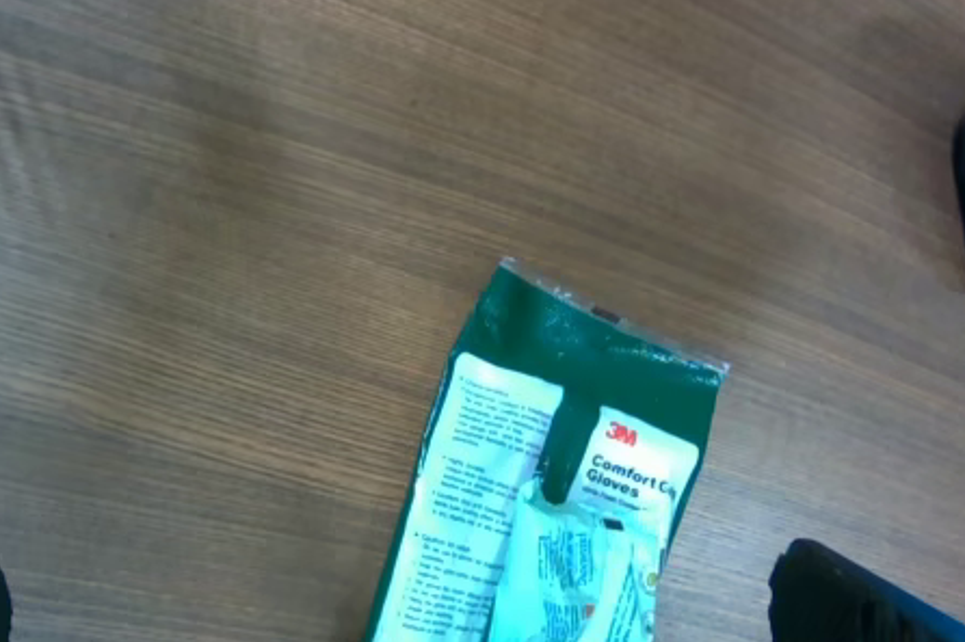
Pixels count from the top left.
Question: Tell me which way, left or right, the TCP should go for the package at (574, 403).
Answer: right

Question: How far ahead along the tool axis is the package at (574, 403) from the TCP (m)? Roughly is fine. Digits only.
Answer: 0.20

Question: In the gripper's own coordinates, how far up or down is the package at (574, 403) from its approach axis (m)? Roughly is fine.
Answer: 0.09 down

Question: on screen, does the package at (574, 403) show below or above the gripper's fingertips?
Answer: above

